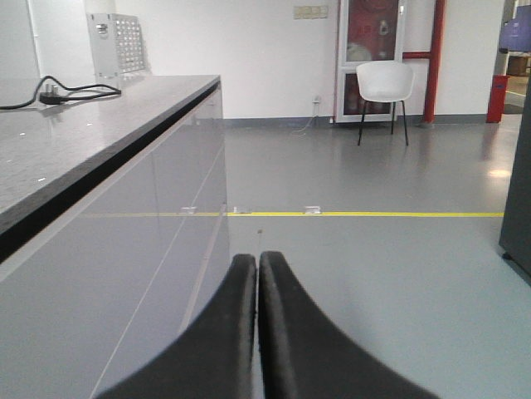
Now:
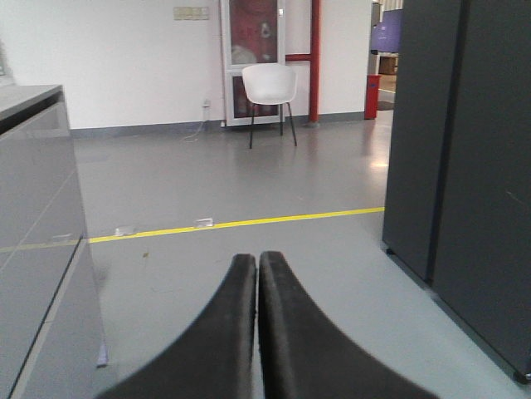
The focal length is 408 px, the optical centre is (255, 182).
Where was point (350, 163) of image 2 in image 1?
[467, 166]
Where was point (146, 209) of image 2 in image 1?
[259, 193]
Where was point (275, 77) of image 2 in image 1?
[390, 75]
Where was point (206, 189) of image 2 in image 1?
[314, 180]
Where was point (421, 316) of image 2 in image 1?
out of view
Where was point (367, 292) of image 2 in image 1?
[477, 291]
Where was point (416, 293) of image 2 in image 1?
out of view
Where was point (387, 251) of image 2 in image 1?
[504, 256]
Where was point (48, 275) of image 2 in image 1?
[207, 224]
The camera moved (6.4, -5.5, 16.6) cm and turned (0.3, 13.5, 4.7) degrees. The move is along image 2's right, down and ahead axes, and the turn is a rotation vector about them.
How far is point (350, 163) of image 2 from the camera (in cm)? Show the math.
Same point in image 1: (467, 166)
Lens distortion: small
Without the rotation = (467, 166) rotated by (-0.3, -13.5, -4.7) degrees = (355, 157)
Shift in y = 157 - 163 = -6 px, too small to triangulate
Depth ≈ 337.6 cm
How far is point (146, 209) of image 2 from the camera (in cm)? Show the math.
Same point in image 1: (259, 193)
Lens distortion: small
Without the rotation = (259, 193) rotated by (-0.3, -13.5, -4.7) degrees = (162, 199)
Shift in x = 162 - 146 = 16 px
Pixels from centre = 162 - 255 = -93 px
Depth = (focal length * move right - pixels from centre * move ahead) / shift = (408 * 6.4 - (-93) * 16.6) / 16 = (2611.2 - (-1543.8)) / 16 = 4155 / 16 = 259.7 cm
